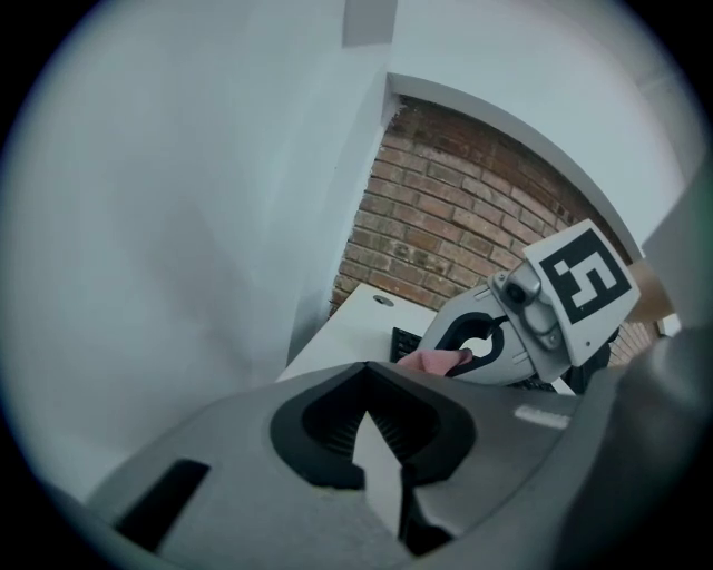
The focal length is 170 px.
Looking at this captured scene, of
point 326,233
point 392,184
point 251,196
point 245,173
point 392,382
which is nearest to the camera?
point 392,382

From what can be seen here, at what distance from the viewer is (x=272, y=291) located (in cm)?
41.6

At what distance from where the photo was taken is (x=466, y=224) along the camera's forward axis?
484 millimetres

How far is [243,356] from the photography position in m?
0.458

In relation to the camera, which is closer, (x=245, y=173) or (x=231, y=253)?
(x=245, y=173)

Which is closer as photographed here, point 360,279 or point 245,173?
point 245,173

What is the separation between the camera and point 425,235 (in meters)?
0.520

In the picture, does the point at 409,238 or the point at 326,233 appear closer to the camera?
the point at 326,233

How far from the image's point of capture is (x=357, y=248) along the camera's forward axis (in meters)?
0.575

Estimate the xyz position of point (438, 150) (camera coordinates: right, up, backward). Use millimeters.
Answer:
(261, 443, -447)

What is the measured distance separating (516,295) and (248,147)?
44.9 centimetres

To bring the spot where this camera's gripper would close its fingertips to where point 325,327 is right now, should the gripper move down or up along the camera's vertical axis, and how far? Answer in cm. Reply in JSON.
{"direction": "down", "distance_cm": 2.5}

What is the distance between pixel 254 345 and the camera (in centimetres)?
48.7

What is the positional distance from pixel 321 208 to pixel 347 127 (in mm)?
212

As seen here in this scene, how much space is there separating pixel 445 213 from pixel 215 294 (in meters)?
0.686

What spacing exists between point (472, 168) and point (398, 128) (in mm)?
290

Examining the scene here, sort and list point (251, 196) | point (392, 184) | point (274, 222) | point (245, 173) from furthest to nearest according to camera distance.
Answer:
point (392, 184) > point (274, 222) > point (251, 196) > point (245, 173)

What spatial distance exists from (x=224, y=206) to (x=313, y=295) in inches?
13.66

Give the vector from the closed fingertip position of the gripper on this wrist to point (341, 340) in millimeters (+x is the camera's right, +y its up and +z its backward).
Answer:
(-39, -40, -154)

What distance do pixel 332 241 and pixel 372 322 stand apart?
0.276 meters

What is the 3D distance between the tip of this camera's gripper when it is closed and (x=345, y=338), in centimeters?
16.9

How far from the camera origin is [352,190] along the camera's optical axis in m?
0.474

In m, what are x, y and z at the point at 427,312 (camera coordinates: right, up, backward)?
(0.222, -0.098, -0.531)

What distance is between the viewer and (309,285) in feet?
1.551

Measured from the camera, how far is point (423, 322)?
44.4 cm

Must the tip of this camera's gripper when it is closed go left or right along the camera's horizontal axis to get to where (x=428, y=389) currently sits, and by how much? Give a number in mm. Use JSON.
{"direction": "right", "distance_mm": 21}

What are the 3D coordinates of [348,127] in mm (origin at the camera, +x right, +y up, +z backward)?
(-29, 370, -314)
